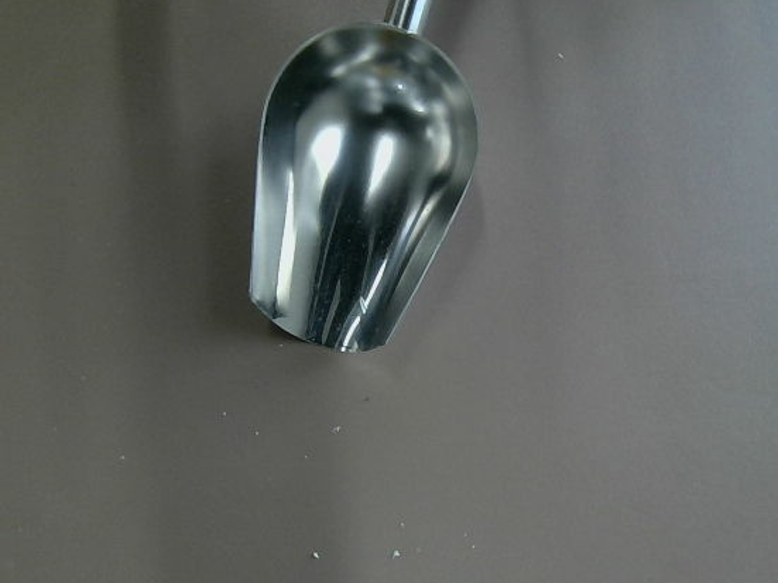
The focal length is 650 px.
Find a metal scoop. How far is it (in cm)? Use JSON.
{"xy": [369, 150], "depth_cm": 30.3}
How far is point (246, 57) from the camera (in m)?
0.331
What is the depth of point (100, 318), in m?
0.324
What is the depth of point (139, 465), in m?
0.323
